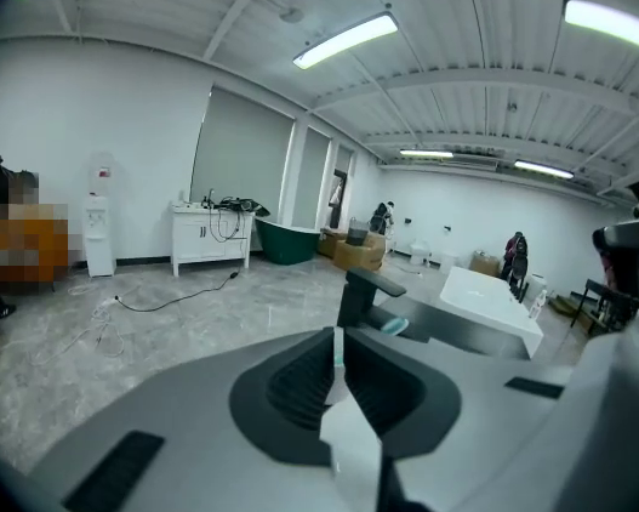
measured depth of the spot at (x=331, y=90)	2.2 meters
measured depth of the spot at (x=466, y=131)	2.2 meters
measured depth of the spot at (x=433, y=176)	4.1 meters
